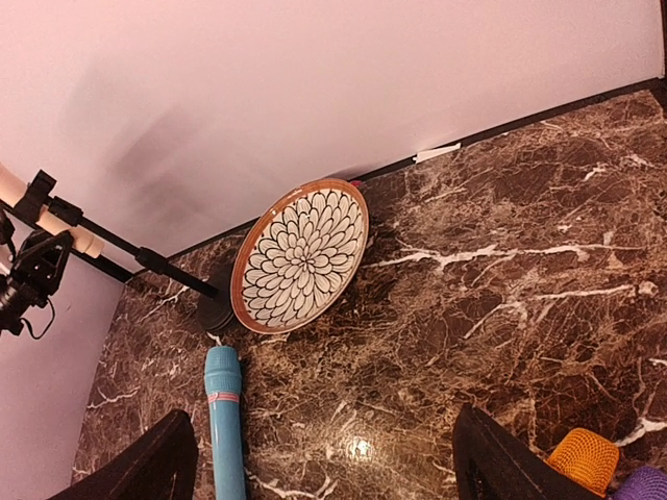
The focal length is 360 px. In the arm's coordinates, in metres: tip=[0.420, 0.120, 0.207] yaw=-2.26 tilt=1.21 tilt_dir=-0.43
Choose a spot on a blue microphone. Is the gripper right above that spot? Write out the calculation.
Blue microphone: at (223, 369)
Going straight down, the gripper lands at: (475, 456)
Error right in the image ≈ -0.251 m
Error up in the image ≈ 0.116 m
Image right, in the arm's axes = (cos(yaw), sin(yaw)) = (cos(-2.26), sin(-2.26)) = (-0.636, -0.772)
Image up, in the arm's axes = (-sin(yaw), cos(yaw)) = (0.772, -0.636)
Move = error right × image right + error up × image up = -0.251 × (-0.636, -0.772) + 0.116 × (0.772, -0.636) = (0.249, 0.120) m
Target = tip + move = (0.420, 0.120) + (0.249, 0.120) = (0.669, 0.240) m
Distance to move = √(0.249² + 0.120²) = 0.276 m
Lined up (within 0.02 m)? 0.276 ≥ 0.02, so no
